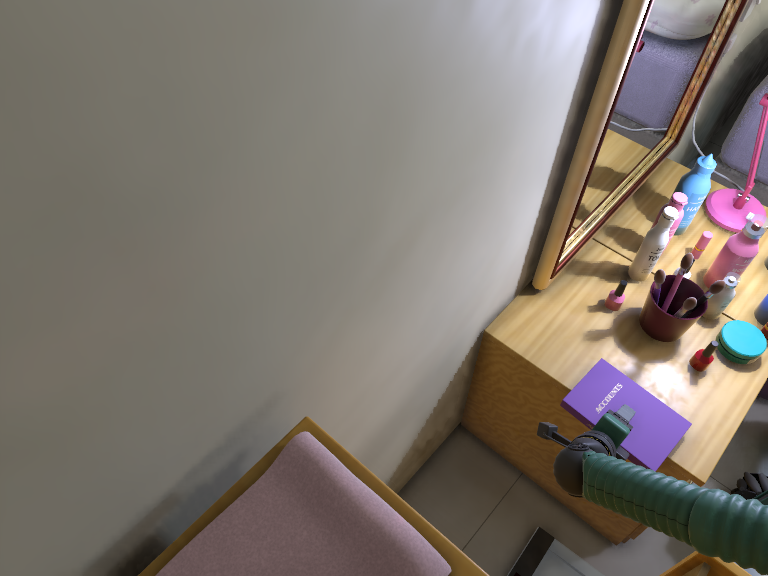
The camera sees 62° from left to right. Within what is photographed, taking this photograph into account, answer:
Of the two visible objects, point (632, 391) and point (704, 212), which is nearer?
point (632, 391)

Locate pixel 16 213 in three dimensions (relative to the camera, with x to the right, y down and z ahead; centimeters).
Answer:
(-20.7, -4.2, 35.8)

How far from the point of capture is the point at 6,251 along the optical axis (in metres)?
0.37

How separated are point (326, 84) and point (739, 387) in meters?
1.09

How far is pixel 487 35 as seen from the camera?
65.7 centimetres

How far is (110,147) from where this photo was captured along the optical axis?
1.253 feet

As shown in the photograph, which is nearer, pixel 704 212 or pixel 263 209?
pixel 263 209

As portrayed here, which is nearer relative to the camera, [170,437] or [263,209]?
[263,209]

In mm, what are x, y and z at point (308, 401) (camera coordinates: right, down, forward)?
(-98, 147, 823)

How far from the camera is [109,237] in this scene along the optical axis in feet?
1.38

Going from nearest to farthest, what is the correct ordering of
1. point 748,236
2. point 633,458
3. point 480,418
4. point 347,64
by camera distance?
1. point 347,64
2. point 633,458
3. point 748,236
4. point 480,418

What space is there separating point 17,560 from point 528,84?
0.74 m

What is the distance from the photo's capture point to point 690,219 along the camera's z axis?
142.4 cm

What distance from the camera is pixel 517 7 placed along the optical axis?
0.67 metres

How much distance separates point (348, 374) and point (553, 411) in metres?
0.61

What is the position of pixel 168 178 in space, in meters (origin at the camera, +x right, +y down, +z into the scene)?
(-0.146, -0.074, 0.431)

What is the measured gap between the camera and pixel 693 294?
1.27 metres

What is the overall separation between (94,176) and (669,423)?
1.09 m

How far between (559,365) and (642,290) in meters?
0.28

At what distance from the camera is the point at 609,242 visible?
4.769 feet

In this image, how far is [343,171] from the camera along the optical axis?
0.59 meters

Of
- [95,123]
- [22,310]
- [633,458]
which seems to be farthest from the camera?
[633,458]

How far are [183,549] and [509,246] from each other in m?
0.74
